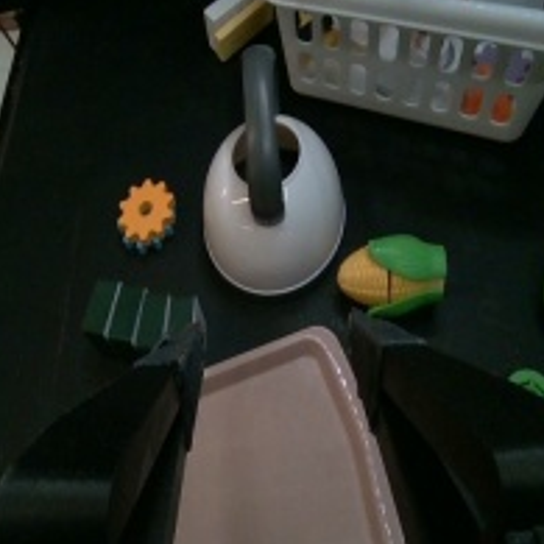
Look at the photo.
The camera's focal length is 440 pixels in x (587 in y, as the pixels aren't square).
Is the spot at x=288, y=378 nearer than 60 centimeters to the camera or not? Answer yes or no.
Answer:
yes
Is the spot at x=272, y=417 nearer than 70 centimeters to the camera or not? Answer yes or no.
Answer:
yes
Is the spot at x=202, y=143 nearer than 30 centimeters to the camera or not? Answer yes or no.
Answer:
no
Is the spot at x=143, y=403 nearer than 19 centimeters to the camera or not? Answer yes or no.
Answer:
yes
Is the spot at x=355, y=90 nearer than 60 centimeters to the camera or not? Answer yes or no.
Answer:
yes
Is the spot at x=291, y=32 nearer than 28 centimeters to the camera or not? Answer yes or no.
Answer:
no
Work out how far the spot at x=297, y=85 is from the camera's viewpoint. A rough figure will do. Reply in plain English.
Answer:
Its depth is about 46 centimeters.
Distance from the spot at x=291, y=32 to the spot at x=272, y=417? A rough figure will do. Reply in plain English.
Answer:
Looks like 27 centimeters.
